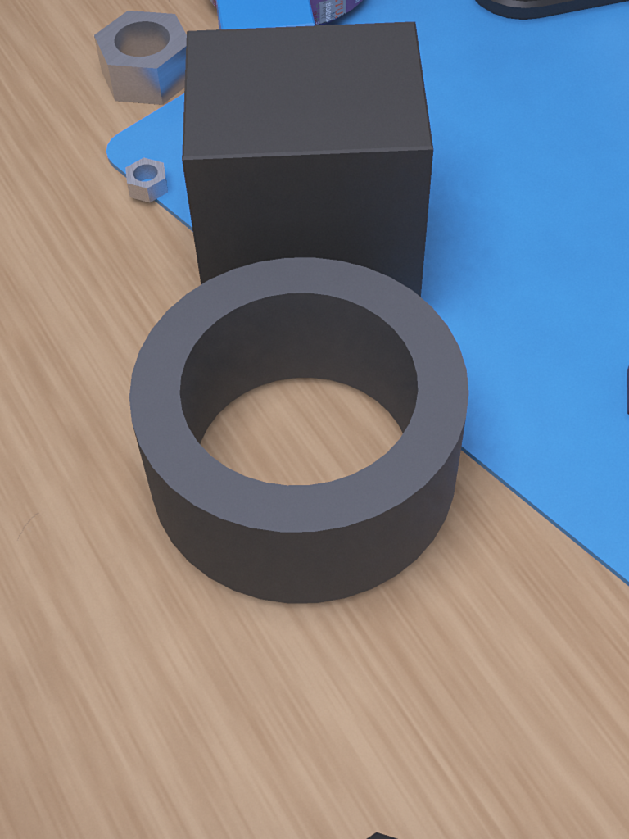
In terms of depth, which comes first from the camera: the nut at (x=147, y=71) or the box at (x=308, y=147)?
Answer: The box.
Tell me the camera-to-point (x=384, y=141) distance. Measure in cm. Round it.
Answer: 37 centimeters.
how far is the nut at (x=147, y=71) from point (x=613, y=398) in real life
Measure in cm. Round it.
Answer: 25 centimeters.
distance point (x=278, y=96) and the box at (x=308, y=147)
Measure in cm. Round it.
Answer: 3 centimeters.
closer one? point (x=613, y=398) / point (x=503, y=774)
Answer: Point (x=503, y=774).
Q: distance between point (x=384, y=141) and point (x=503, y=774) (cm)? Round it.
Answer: 20 centimeters.
